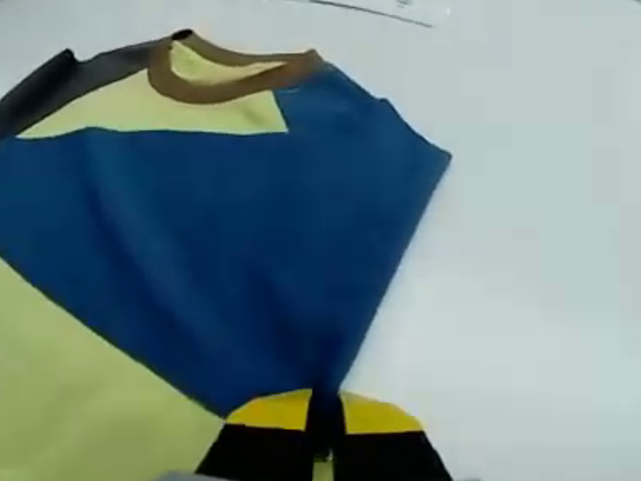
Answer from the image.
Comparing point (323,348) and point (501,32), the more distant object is point (501,32).
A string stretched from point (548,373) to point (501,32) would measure twenty-eight centimetres.
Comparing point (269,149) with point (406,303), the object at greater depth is point (269,149).
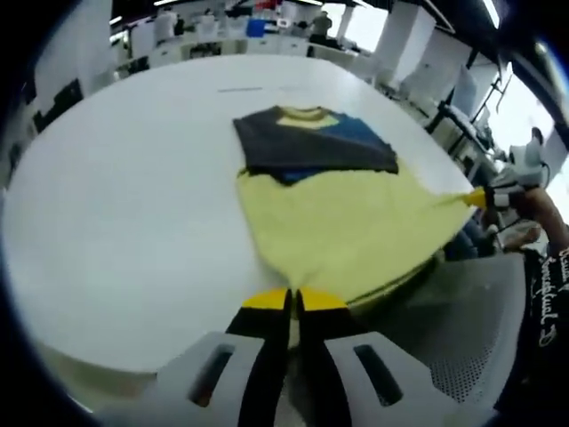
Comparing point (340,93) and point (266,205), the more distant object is point (340,93).
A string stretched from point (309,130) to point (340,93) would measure thirty-four centimetres.
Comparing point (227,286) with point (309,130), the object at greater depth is point (309,130).
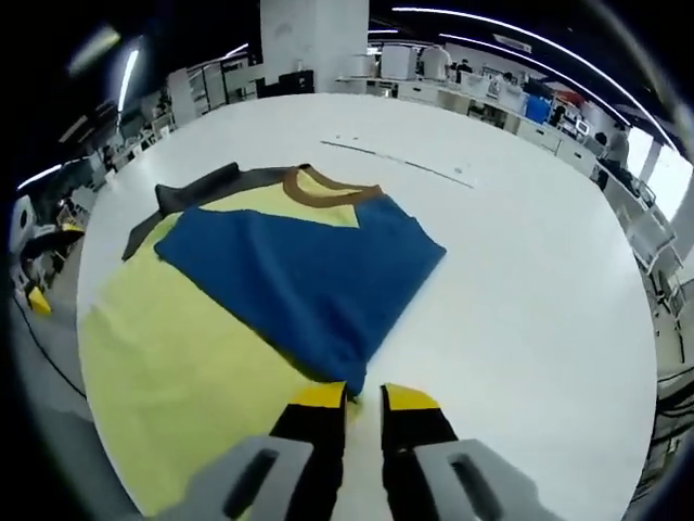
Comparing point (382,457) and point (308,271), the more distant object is point (308,271).
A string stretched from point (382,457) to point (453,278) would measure fifteen centimetres.
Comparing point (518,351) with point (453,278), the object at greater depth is point (453,278).
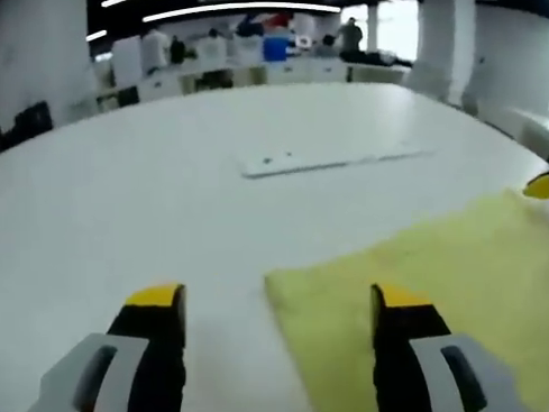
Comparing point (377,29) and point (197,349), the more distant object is point (377,29).
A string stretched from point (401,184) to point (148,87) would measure two hundred eight centimetres.
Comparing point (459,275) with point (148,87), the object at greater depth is point (148,87).
